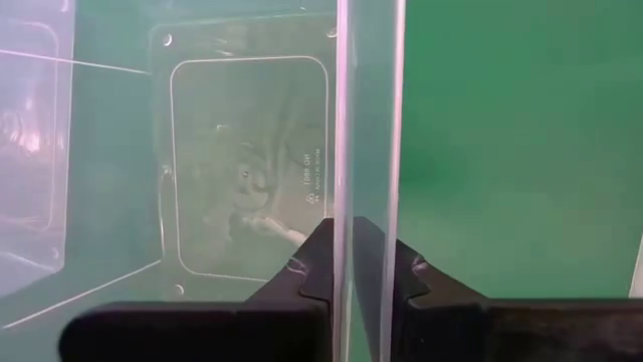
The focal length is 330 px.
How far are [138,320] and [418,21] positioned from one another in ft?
0.686

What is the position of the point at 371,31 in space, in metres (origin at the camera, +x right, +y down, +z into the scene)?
(0.031, -0.092, 0.201)

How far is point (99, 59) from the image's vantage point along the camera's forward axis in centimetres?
23.9

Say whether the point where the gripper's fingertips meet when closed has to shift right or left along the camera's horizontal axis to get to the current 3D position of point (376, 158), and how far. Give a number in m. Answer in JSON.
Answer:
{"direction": "right", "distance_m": 0.025}

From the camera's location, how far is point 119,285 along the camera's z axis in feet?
0.865

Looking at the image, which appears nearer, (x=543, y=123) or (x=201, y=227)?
(x=543, y=123)

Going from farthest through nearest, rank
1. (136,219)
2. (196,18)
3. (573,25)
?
(136,219) > (196,18) > (573,25)

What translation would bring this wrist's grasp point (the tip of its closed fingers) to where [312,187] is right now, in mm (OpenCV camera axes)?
(-15, -14, 111)

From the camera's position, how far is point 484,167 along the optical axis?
7.78 inches

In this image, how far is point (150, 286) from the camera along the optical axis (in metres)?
0.258

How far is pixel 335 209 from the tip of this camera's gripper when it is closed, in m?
0.110

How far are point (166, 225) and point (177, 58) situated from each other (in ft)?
0.401

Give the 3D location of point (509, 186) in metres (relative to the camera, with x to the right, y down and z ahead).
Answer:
(0.114, 0.004, 0.196)

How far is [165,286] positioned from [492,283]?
0.237 meters

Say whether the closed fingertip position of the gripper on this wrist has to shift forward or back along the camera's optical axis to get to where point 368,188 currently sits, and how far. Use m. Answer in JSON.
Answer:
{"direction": "forward", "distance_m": 0.104}

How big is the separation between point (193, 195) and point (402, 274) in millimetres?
204

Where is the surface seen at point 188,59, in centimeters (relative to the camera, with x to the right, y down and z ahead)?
(-9.2, -8.4, 22.6)

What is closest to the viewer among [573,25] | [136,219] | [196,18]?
[573,25]

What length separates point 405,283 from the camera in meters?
0.066

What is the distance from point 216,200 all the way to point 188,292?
78 millimetres

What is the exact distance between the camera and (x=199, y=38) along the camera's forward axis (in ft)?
0.730

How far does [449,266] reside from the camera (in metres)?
0.210

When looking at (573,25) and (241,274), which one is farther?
(241,274)

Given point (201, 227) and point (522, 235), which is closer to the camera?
point (522, 235)

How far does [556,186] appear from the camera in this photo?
0.626 feet

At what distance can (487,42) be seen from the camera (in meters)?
0.188

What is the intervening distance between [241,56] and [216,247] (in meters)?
0.137
